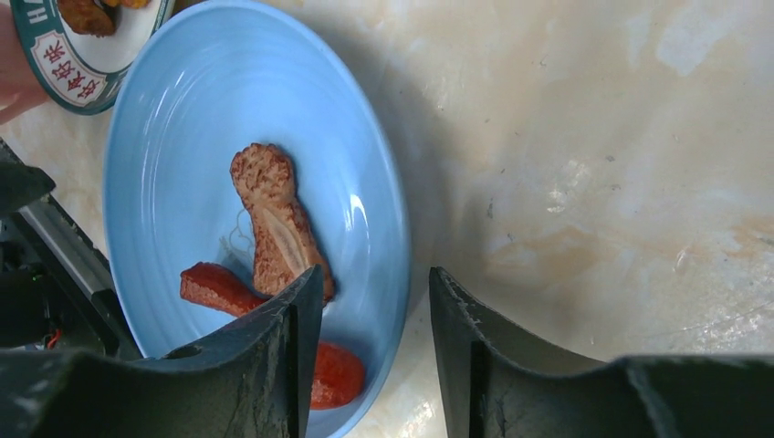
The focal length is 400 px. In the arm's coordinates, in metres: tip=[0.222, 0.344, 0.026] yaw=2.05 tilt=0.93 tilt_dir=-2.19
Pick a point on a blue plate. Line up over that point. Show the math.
Blue plate: at (237, 81)
Going straight down, the gripper lands at: (379, 275)
Error right in the image ≈ -0.076 m
Error up in the image ≈ 0.082 m
Image right, in the arm's axes = (cos(yaw), sin(yaw)) = (cos(2.05), sin(2.05)) = (-0.461, 0.887)
Image up, in the arm's axes = (-sin(yaw), cos(yaw)) = (-0.887, -0.461)
Move = error right × image right + error up × image up = -0.076 × (-0.461, 0.887) + 0.082 × (-0.887, -0.461) = (-0.038, -0.105) m
Target = tip + move = (0.222, 0.344) + (-0.038, -0.105) = (0.184, 0.239) m
Length of the move = √((-0.038)² + (-0.105)²) = 0.112 m
Lined up already (within 0.02 m)? 0.112 ≥ 0.02, so no
